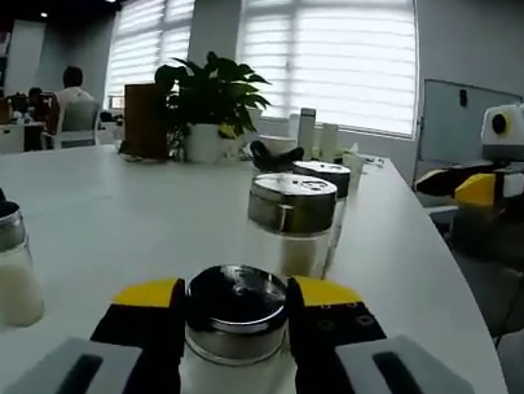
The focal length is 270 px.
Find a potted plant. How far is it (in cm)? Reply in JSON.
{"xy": [211, 95], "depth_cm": 83.7}
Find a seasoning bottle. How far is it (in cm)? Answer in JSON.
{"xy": [291, 208], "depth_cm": 13.8}
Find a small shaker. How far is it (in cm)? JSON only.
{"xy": [234, 305], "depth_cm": 10.3}
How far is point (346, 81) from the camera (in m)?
2.13
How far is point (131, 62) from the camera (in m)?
3.50
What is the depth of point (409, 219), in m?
0.45
